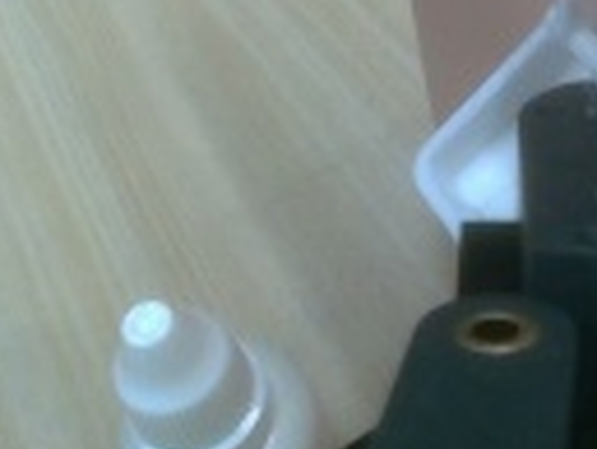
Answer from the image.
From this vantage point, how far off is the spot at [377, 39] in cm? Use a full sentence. Relative to the camera, the spot at [377, 39] sits at a depth of 26.8 centimetres.
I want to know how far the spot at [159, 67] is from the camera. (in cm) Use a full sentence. The camera is separated from the spot at [159, 67] by 27.6 centimetres.
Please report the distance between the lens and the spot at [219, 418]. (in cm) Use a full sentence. The range from the camera to the spot at [219, 418] is 14.5 centimetres.
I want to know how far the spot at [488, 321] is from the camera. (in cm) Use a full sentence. The spot at [488, 321] is at a depth of 7.0 centimetres.
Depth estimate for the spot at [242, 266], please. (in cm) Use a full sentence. The depth of the spot at [242, 266] is 23.8 centimetres.
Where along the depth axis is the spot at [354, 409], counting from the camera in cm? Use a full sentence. From the lens, the spot at [354, 409] is about 21.4 centimetres away.
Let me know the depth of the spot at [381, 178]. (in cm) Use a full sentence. Measured from the camera, the spot at [381, 178] is 24.4 centimetres away.
